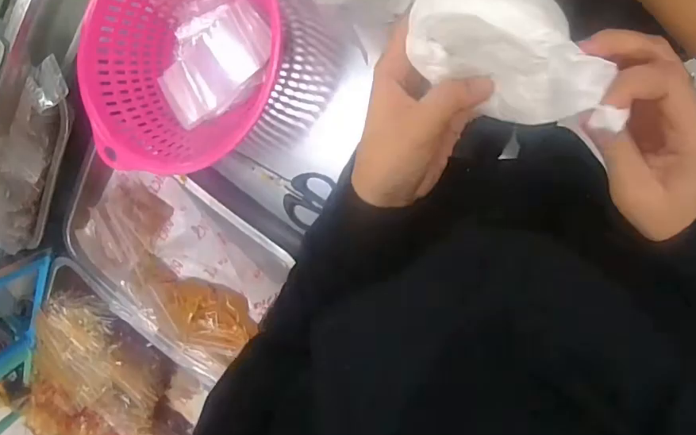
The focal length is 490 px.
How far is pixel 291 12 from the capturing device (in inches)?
19.93

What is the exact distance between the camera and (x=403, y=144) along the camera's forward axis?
0.856 ft

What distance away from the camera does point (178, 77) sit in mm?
505

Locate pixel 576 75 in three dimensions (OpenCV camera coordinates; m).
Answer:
(0.111, -0.069, 0.214)

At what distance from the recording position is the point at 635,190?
8.51 inches

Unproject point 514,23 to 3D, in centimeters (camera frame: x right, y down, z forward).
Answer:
(7.5, -8.9, 20.1)

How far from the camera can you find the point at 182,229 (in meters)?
0.567

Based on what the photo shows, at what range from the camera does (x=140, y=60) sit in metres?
0.491

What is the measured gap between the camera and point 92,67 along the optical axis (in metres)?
0.434

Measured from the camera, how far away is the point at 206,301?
56.2 centimetres

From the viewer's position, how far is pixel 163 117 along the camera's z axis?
0.505 m

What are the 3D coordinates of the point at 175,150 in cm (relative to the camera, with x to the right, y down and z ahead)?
(-17.4, -6.1, 46.5)
